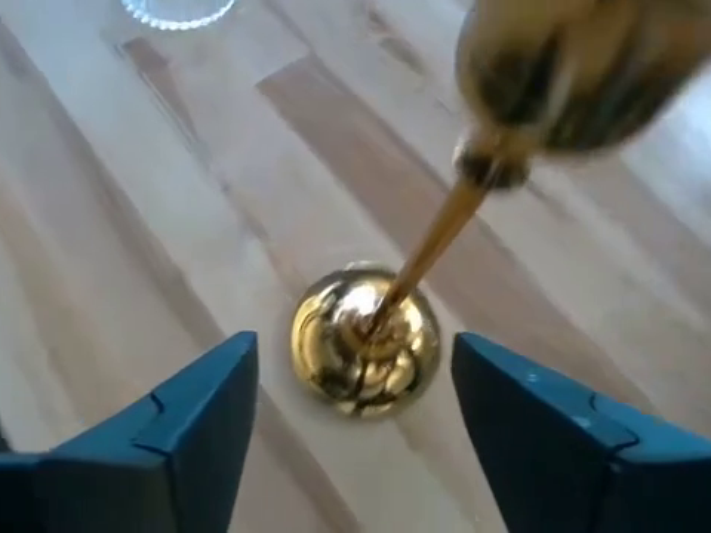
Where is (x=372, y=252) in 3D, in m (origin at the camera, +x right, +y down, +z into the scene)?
(0.008, -0.007, 0.239)

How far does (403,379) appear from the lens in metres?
0.213

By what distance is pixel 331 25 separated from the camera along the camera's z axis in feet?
0.928

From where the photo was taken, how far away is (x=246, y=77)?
0.264m

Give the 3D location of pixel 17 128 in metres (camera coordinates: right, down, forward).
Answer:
(-0.177, -0.073, 0.237)

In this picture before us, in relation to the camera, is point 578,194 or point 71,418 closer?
point 71,418

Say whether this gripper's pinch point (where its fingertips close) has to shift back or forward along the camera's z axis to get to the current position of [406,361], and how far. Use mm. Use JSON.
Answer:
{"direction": "forward", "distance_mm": 105}

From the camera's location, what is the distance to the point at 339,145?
25.7 centimetres

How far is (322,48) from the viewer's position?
27.7 cm

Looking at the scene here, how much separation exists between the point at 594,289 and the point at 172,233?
0.689 feet

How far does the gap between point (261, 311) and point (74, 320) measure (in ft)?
0.280

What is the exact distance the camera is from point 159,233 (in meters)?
0.228

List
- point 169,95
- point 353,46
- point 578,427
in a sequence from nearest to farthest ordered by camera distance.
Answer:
point 578,427, point 169,95, point 353,46

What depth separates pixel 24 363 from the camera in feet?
0.659

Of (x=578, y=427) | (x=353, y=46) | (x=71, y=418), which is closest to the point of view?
(x=578, y=427)

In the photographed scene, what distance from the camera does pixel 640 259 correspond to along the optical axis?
0.838 ft

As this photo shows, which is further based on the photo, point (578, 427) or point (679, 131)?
point (679, 131)

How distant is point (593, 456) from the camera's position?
2.52 inches

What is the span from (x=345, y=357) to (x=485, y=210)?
108 mm

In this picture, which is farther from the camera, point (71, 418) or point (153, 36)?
point (153, 36)

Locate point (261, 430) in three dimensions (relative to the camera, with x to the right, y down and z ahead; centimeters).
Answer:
(-4.1, 7.1, 20.6)

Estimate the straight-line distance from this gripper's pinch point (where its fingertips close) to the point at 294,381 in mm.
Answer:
114

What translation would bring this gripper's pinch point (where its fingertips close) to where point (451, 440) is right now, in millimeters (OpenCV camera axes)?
(39, 58, 105)

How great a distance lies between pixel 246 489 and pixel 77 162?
180mm

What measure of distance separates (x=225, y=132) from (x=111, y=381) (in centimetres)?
13.6

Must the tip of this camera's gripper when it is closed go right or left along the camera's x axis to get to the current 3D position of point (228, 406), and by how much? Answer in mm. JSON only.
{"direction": "left", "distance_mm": 23}

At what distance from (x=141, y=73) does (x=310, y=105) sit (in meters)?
0.096
